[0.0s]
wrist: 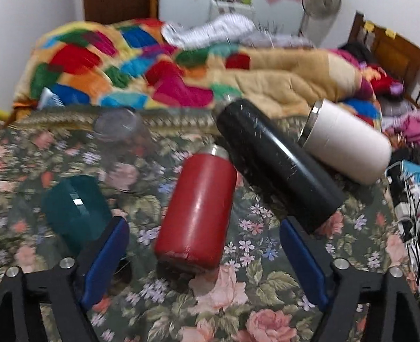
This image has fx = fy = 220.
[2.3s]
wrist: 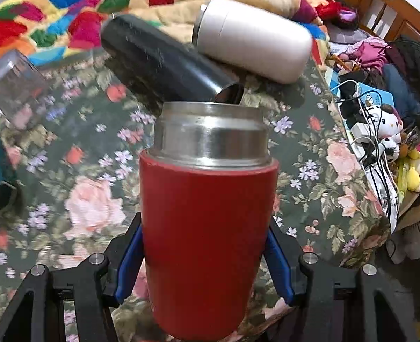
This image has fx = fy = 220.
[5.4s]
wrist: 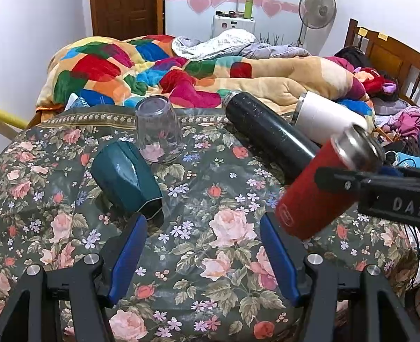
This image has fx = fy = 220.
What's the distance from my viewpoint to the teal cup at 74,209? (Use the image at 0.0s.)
The camera is separated from the teal cup at 74,209 by 156 millimetres.
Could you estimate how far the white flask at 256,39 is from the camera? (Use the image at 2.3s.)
The estimated depth of the white flask at 256,39 from the camera is 202 millimetres.
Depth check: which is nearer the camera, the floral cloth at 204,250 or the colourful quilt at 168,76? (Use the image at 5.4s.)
Between the colourful quilt at 168,76 and the floral cloth at 204,250, the nearer to the camera turns out to be the floral cloth.
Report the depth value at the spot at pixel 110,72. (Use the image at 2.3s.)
Along the camera's viewing axis, the spot at pixel 110,72 is 228 millimetres out.
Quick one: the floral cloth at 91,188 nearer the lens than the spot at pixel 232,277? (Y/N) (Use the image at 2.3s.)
N
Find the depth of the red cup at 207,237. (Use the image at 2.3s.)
The red cup at 207,237 is at a depth of 76 millimetres.
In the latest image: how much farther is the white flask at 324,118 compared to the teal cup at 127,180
The depth gap between the teal cup at 127,180 and the farther white flask at 324,118 is 90 millimetres.
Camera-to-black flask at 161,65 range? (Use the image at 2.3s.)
The black flask at 161,65 sits 172 millimetres from the camera.
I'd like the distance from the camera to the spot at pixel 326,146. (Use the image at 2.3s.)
Measured from the camera, the spot at pixel 326,146 is 227 millimetres away.
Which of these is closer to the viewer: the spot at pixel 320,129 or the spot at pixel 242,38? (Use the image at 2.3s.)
Of the spot at pixel 320,129 and the spot at pixel 242,38, nearest the camera position is the spot at pixel 242,38.
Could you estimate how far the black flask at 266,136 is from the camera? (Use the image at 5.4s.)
The depth at the black flask at 266,136 is 308 millimetres.
